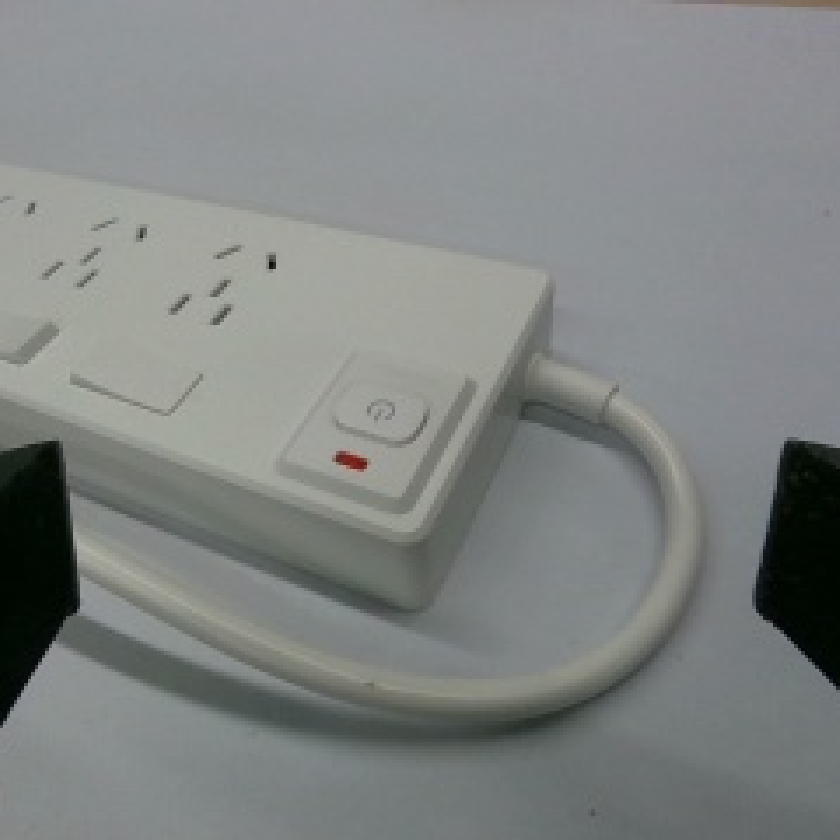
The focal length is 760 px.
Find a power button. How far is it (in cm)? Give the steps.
Position in the image: (379, 411)
Endpoints: (338, 403), (423, 424)
Apparent size = √((423 - 338)² + (424 - 403)²) = 88 px
Actual size ≈ 1.8 cm
Depth = focal length × actual size / apparent size = 760 × 1.8 / 88 = 15.5 cm
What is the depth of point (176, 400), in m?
0.166
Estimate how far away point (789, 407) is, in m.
0.179
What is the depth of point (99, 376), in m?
0.173
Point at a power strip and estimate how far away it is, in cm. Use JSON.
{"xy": [267, 362], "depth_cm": 17.3}
